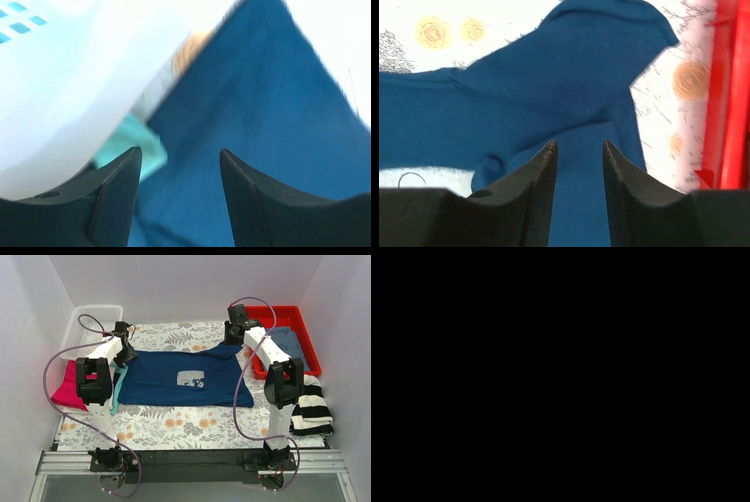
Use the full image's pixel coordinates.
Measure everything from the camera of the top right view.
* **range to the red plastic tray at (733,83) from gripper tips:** 122 millimeters
